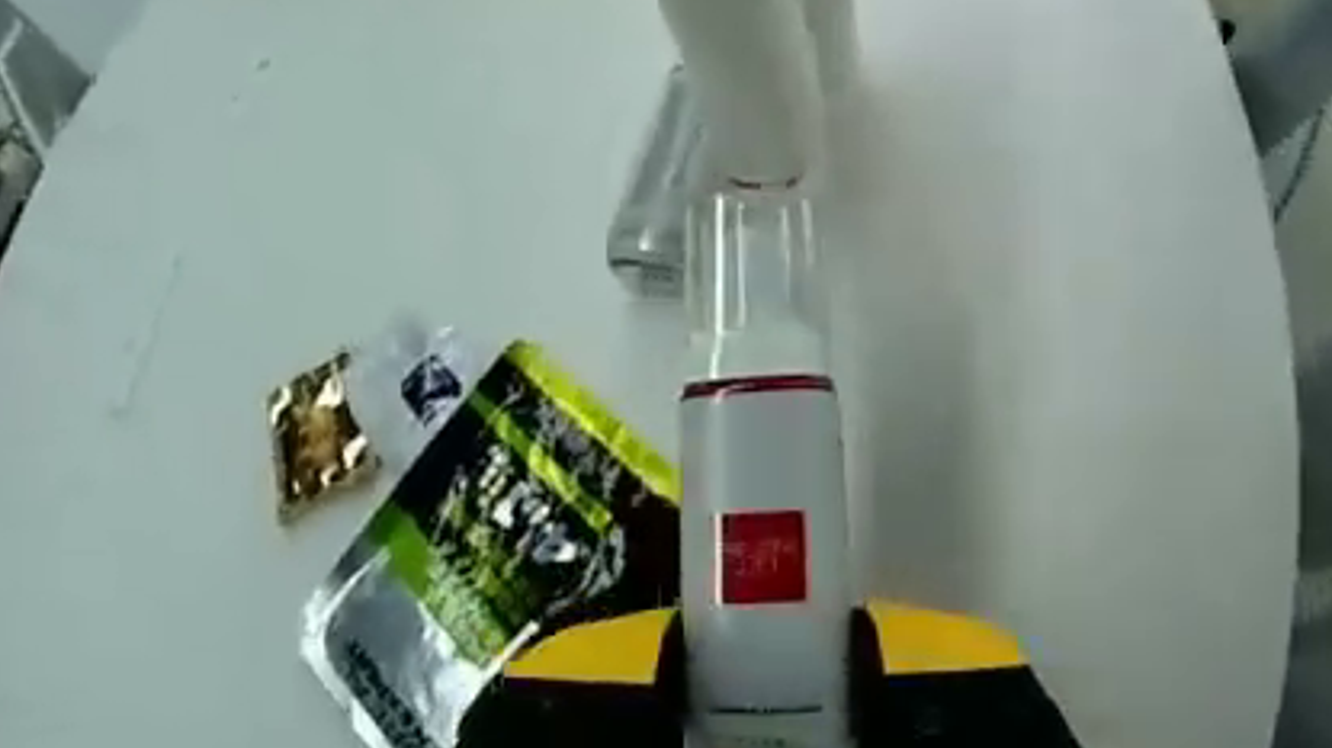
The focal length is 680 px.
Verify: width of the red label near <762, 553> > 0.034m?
no

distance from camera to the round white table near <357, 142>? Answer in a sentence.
Relative to the camera, the round white table near <357, 142> sits at a depth of 0.325m.

